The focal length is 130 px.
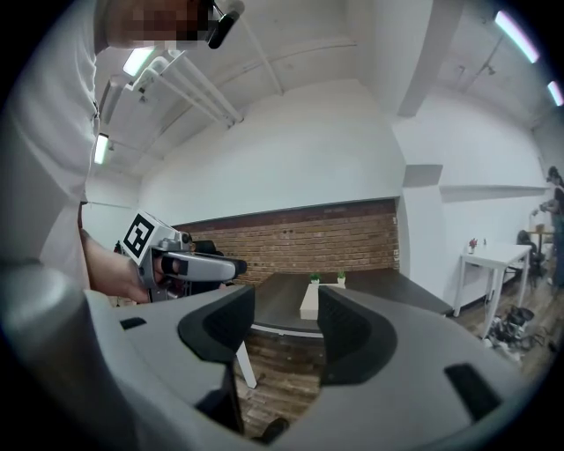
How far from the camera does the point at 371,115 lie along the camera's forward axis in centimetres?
104.4

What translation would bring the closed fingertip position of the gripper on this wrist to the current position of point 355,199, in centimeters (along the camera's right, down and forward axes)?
(62.4, -25.3, 97.6)

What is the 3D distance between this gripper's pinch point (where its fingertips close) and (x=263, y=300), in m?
0.815

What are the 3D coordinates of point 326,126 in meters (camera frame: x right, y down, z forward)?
(0.435, -1.016, 1.198)

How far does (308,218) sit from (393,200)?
874 mm

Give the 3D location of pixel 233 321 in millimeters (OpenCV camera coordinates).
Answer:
(-31, 60, 66)

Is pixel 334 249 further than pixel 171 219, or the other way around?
pixel 171 219

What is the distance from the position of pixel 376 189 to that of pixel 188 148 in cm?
294.8

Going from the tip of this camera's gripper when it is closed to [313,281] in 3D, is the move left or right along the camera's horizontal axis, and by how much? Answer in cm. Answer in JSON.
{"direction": "right", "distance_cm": 22.3}

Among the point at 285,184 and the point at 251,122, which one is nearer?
the point at 285,184

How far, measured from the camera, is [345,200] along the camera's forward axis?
3.645 ft

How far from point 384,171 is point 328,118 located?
2.695ft

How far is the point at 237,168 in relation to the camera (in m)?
1.496

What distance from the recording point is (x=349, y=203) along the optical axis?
1.210 m

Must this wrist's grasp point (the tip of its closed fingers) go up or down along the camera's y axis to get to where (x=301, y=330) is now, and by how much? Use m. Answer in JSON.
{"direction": "down", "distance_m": 0.430}

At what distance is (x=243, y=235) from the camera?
156.3 cm

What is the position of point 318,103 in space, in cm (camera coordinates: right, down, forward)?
(39.4, -141.1, 124.3)

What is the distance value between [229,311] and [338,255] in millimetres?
1307

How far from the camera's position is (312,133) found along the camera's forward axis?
1240 millimetres

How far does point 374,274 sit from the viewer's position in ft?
3.195

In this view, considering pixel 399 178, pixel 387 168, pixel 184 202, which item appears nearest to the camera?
pixel 399 178

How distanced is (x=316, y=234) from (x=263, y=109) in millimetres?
1770

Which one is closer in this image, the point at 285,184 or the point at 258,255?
the point at 285,184

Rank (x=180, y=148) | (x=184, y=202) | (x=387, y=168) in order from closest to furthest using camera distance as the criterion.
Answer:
(x=387, y=168), (x=184, y=202), (x=180, y=148)

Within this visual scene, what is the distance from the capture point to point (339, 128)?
115.3 centimetres

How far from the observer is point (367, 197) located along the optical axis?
105.2 cm

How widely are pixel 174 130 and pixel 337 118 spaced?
2774 millimetres
